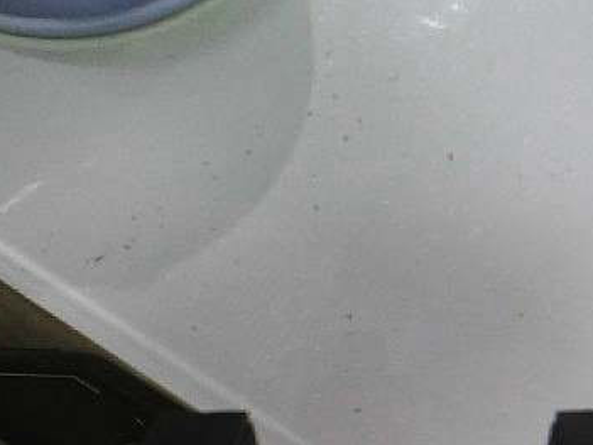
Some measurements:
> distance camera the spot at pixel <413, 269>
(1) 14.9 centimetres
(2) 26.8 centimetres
(2) 26.8 centimetres
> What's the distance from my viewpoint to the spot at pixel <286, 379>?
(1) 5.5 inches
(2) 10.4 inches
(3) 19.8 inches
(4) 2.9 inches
(2) 10.4 inches
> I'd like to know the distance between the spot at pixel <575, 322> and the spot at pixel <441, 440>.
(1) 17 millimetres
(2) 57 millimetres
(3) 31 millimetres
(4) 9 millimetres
(2) 57 millimetres
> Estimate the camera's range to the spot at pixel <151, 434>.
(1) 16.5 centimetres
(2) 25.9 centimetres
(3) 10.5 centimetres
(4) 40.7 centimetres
(3) 10.5 centimetres
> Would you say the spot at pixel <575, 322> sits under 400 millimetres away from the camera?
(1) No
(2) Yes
(2) Yes
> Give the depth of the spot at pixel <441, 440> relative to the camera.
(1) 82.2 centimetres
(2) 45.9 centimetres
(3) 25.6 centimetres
(3) 25.6 centimetres
